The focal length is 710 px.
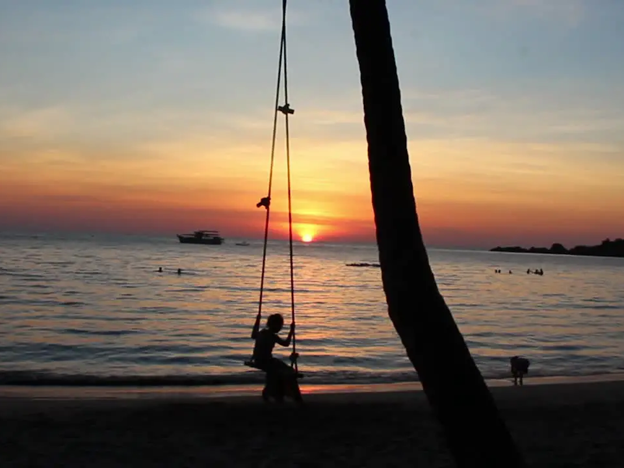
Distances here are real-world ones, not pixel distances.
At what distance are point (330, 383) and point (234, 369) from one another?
2257 millimetres

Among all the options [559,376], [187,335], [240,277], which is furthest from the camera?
[240,277]

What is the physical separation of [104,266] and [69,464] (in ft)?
181

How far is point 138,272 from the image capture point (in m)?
55.0

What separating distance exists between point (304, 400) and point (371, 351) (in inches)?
324

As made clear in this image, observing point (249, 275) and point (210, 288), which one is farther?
point (249, 275)

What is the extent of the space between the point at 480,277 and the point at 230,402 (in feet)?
201

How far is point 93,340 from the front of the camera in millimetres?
18426

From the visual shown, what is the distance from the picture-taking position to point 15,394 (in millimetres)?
11400

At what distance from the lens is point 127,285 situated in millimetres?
40432

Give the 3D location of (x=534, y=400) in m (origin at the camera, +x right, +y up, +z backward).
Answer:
(3.48, -2.60, -11.24)

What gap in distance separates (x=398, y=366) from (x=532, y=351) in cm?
534

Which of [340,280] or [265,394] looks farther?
[340,280]

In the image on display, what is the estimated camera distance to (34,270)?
162 ft

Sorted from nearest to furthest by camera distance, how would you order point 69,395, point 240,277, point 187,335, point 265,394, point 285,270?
point 265,394 < point 69,395 < point 187,335 < point 240,277 < point 285,270

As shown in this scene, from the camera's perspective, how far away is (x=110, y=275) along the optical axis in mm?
48712

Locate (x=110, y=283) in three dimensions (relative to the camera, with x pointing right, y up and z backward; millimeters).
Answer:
(-11759, -2909, -40755)

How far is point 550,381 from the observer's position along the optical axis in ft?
48.5

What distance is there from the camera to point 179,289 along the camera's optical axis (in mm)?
38534

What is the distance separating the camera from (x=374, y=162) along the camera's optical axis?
4.09m

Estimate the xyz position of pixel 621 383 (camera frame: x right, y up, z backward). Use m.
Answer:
(5.91, -2.85, -13.79)

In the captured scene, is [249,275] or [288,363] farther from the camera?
[249,275]

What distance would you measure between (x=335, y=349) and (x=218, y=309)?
1053 cm
